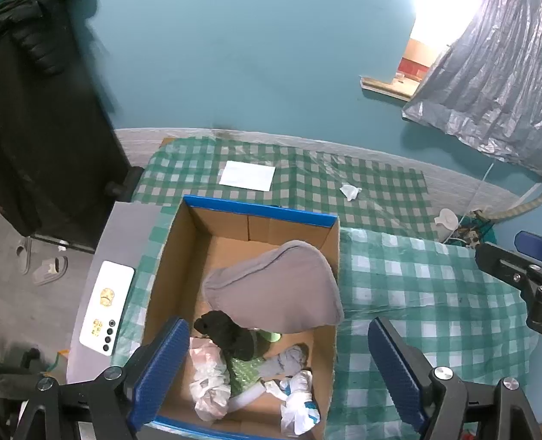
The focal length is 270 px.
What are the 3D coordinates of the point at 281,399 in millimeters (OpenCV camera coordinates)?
(14, 264, 324)

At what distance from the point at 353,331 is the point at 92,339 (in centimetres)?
44.7

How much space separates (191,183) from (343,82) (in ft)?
2.16

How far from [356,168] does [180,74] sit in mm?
771

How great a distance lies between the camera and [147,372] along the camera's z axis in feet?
0.24

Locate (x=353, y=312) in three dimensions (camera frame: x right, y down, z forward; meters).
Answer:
(0.137, 0.152, 0.404)

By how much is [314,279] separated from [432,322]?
310mm

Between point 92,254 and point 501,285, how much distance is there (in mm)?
1673

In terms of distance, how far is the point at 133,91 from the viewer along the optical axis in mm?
865

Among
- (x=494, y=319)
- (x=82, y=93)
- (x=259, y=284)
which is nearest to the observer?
(x=259, y=284)

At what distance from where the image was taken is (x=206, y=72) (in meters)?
0.80

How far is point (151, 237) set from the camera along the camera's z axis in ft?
1.49

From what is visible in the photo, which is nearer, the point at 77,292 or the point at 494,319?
the point at 494,319

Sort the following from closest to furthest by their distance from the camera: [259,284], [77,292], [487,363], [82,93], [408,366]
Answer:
[408,366], [259,284], [487,363], [82,93], [77,292]

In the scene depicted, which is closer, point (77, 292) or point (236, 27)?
point (236, 27)

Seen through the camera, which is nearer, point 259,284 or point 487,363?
point 259,284

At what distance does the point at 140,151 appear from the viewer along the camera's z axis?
116.6 cm

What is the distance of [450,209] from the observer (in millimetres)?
1207

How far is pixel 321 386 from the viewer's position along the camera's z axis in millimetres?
276

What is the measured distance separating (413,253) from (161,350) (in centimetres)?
50.3

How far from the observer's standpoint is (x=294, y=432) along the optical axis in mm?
246

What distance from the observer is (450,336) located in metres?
0.38

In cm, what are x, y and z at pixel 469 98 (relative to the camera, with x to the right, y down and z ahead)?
(67.0, -44.5, 64.6)
